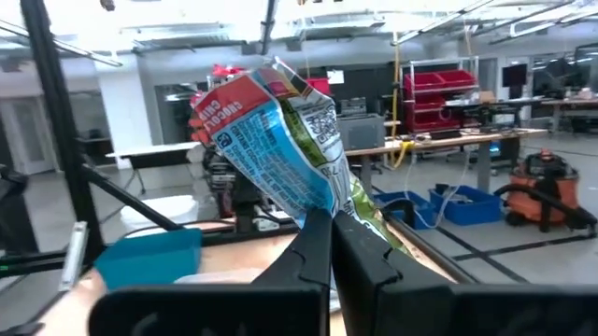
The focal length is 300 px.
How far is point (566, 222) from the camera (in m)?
2.302
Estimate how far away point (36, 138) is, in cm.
419.9
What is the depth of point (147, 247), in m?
0.662
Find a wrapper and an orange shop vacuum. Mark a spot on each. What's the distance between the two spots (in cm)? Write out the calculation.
Wrapper: at (266, 117), depth ≈ 9.9 cm
Orange shop vacuum: at (543, 204), depth ≈ 229.3 cm
Difference in the image plane ≈ 188.9 cm
Depth difference = 229.3 - 9.9 = 219.4 cm
Straight-line distance = √(difference in the image plane² + depth difference²) = √(188.9² + 219.4²) = 289.5 cm
